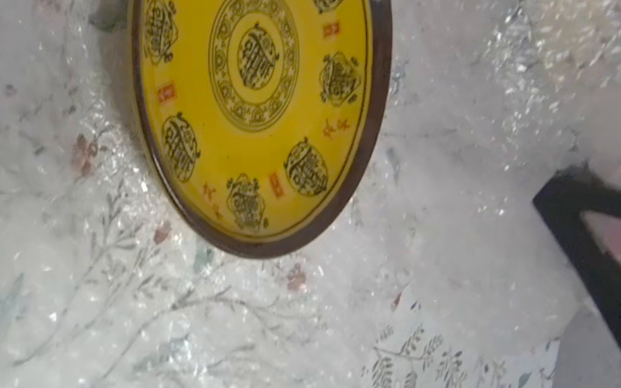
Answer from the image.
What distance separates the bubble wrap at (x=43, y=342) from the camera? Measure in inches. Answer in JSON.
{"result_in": 5.9}
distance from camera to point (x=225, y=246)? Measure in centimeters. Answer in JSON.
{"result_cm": 19.7}
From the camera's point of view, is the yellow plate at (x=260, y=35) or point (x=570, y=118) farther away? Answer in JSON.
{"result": "point (x=570, y=118)"}
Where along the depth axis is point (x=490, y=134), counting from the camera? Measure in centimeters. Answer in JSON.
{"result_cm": 40.8}
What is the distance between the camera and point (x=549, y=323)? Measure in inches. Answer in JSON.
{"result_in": 22.1}
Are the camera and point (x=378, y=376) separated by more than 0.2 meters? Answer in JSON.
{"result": true}
